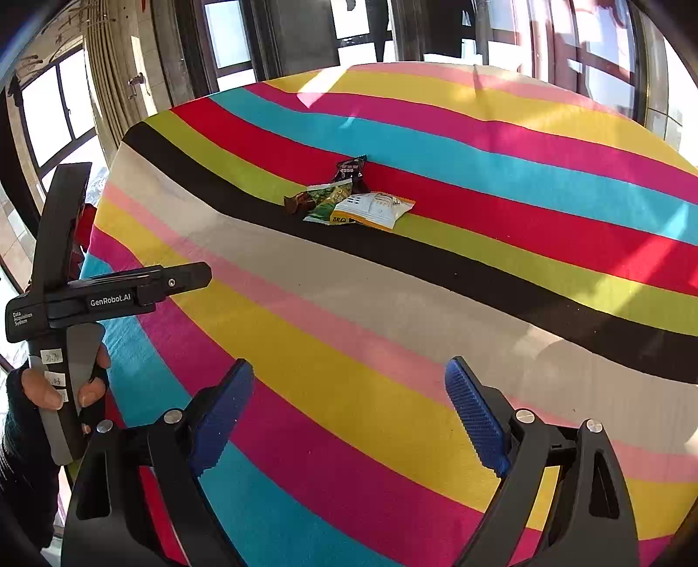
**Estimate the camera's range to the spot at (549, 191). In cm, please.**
22 cm

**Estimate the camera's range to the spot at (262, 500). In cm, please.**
10 cm

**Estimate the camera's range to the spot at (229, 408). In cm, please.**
9 cm

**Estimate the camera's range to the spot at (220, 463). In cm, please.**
12 cm

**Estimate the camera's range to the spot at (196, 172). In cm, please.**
32 cm

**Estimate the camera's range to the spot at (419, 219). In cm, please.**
26 cm

